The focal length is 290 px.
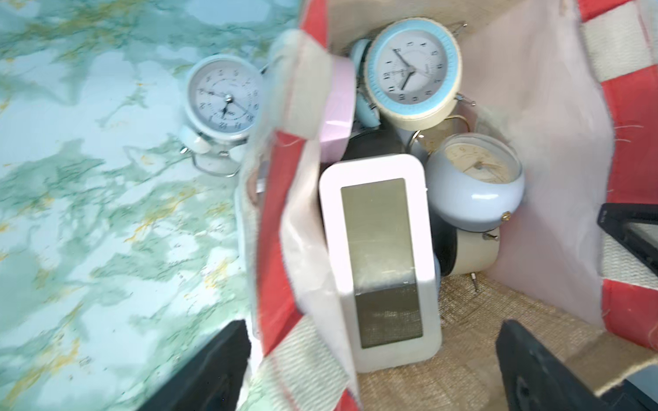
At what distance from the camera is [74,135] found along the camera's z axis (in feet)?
0.999

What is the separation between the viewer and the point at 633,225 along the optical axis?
16.4cm

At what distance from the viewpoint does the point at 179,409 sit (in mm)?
71

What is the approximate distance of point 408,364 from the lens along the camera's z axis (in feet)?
0.747

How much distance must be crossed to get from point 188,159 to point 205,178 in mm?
25

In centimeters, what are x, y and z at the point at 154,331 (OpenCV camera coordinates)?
(-16.6, 11.2, 32.8)

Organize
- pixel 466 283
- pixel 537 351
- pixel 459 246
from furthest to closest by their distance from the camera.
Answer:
pixel 466 283, pixel 459 246, pixel 537 351

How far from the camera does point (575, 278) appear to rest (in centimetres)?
21.0

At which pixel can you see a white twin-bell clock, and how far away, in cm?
(224, 100), 28.4 cm

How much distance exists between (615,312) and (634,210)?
67mm

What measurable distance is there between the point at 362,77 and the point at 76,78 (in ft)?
0.891

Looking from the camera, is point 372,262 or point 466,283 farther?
point 466,283

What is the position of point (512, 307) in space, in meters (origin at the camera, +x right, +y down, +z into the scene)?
(0.163, 0.084, 0.252)

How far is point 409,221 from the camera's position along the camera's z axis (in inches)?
8.11

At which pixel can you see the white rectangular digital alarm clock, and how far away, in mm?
[381, 259], 211 mm

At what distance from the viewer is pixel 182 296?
0.331 m

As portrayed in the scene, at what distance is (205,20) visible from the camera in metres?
0.316

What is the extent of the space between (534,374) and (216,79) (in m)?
0.301

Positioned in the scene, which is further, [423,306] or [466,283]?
[466,283]
